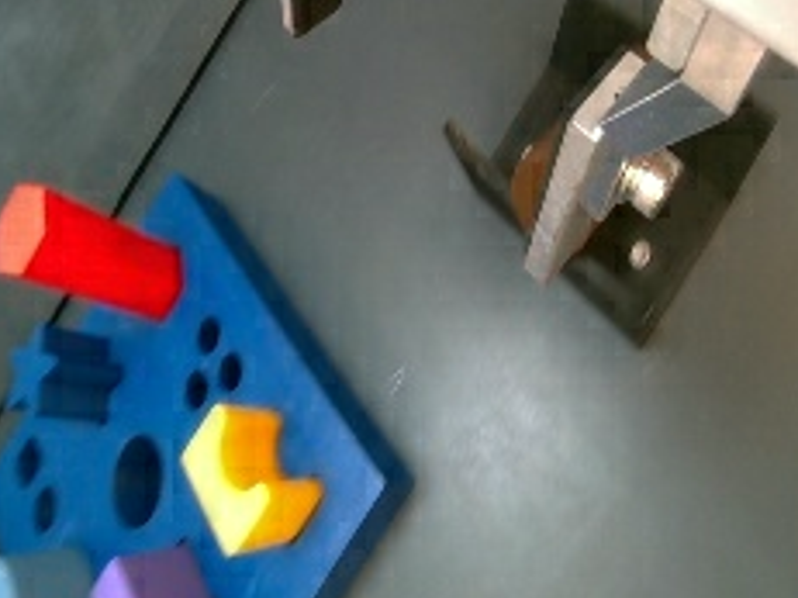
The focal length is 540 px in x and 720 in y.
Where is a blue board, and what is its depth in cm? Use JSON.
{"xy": [119, 485], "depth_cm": 35.3}
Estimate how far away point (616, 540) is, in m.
0.278
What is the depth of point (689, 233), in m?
0.291
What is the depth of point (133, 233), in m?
0.335
